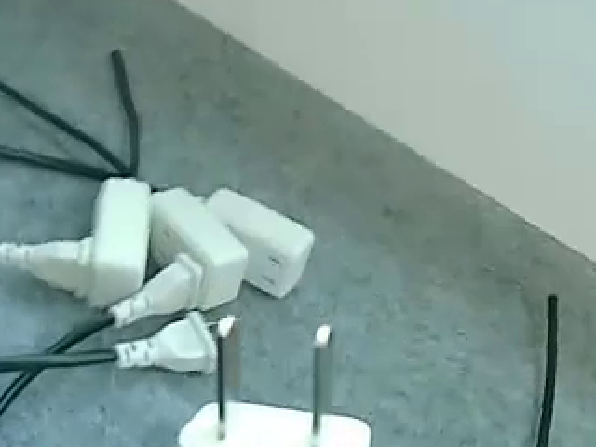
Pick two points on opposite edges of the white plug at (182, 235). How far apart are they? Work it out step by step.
True size ≈ 5.2 cm
Endpoints: (151, 201), (238, 295)
Size in the image = sqrt((238 - 151)^2 + (295 - 201)^2) = 128 px
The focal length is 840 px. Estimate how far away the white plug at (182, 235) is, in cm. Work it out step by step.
Depth = focal length * true size / size in the image = 840 * 5.2 / 128 = 34.1 cm
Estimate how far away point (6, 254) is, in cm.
31.3
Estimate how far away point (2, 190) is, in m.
0.353
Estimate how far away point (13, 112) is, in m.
0.388
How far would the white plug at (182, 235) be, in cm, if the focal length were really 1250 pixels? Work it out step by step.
Depth = focal length * true size / size in the image = 1250 * 5.2 / 128 = 50.8 cm
